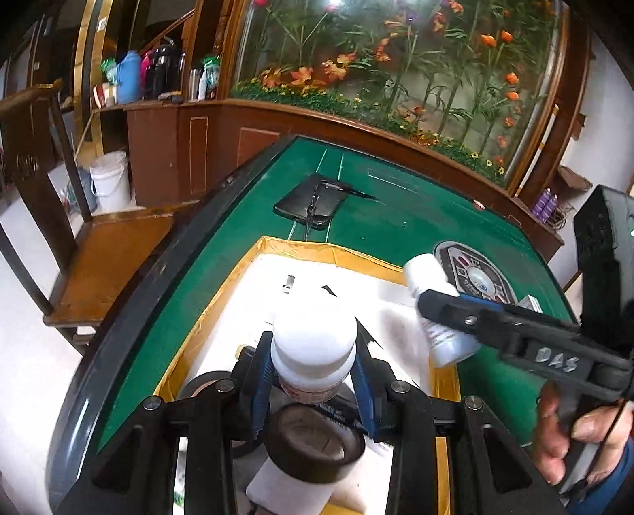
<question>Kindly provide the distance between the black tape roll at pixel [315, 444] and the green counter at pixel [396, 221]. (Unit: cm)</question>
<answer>~34.9 centimetres</answer>
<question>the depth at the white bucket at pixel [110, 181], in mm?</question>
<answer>~1169 millimetres</answer>
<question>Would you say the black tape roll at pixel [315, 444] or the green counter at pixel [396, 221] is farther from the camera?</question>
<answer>The green counter</answer>
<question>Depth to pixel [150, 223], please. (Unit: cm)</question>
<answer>~61.9 centimetres</answer>
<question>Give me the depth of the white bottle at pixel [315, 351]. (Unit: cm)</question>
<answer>~7.8 centimetres</answer>
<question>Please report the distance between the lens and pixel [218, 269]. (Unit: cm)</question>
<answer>~23.0 centimetres</answer>
